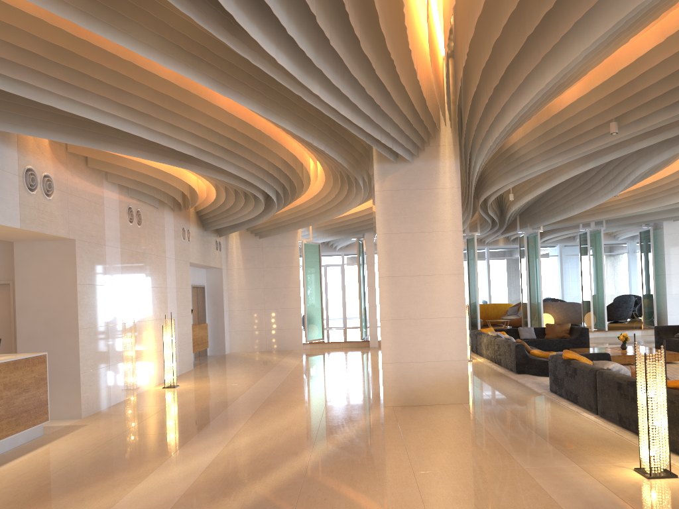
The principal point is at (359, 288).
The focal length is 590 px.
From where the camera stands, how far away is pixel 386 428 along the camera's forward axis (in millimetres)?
7125

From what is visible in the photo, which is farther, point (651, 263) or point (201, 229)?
point (651, 263)

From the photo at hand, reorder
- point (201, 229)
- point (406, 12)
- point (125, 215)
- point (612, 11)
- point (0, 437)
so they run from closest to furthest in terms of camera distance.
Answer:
point (612, 11) → point (406, 12) → point (0, 437) → point (125, 215) → point (201, 229)

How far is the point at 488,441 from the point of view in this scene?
6.34m

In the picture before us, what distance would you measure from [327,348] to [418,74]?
42.2 feet

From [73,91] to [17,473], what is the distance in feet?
12.3

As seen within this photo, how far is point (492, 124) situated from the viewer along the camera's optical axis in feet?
24.4

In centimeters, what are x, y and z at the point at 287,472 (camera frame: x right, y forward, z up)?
(-67, 548, -172)

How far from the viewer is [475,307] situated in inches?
735

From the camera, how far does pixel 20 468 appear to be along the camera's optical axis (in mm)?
5985

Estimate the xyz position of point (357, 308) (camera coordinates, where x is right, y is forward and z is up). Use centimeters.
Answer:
(-12, 2577, -88)

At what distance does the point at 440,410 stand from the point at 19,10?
641 cm

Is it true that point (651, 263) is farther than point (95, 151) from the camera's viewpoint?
Yes

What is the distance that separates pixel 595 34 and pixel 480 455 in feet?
12.7

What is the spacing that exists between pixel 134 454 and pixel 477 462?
3646mm

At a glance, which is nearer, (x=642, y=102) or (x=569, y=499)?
(x=569, y=499)

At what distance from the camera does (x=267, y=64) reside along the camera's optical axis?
4883 mm

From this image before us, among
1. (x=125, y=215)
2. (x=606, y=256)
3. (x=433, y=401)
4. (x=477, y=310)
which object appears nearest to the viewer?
(x=433, y=401)

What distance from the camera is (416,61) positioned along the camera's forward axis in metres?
6.16

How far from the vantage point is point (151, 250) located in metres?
11.7

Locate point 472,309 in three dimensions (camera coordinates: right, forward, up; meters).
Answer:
(3.65, 19.06, -0.69)

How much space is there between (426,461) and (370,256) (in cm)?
1273

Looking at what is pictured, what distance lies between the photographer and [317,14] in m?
4.37
